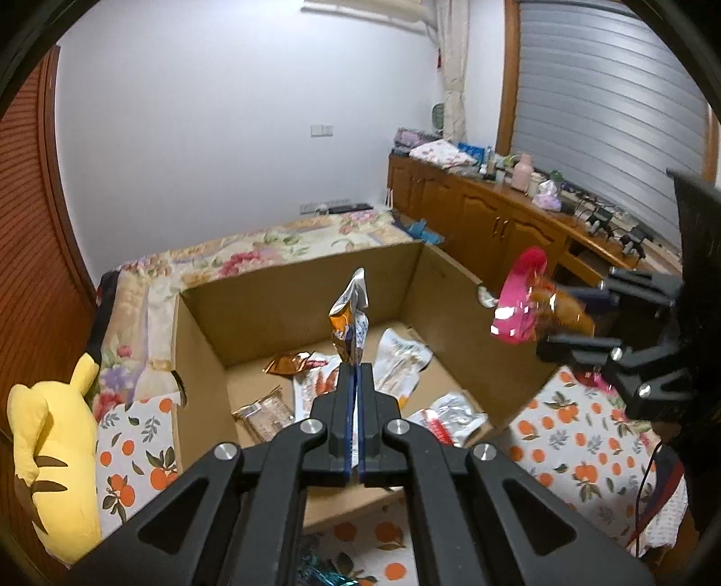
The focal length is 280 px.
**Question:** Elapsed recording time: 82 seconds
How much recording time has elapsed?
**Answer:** The elapsed recording time is 82 seconds.

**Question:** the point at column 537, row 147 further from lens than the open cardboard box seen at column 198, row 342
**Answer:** yep

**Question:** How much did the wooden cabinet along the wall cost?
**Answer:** The photo can't show what the cabinet cost, so I can't tell.

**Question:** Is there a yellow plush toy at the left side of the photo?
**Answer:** Yes, there is.

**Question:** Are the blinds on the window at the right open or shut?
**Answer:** Shut.

